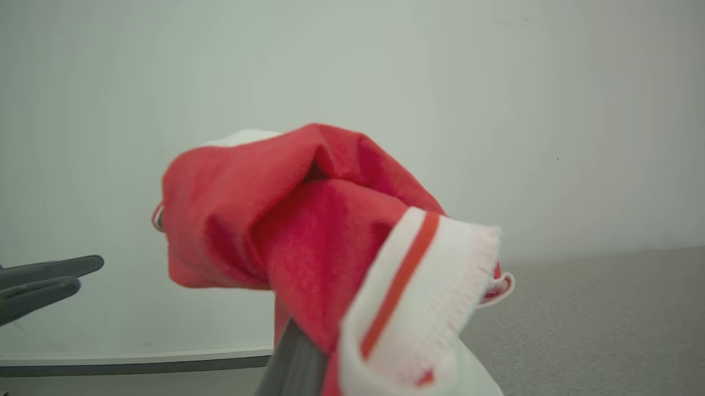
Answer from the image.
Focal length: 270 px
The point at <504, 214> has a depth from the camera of 0.650 m.
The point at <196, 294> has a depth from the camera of 0.680 m.
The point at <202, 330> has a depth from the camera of 0.713 m.
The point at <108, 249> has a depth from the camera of 0.635 m.
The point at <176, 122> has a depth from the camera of 0.563 m.
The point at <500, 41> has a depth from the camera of 0.536 m.
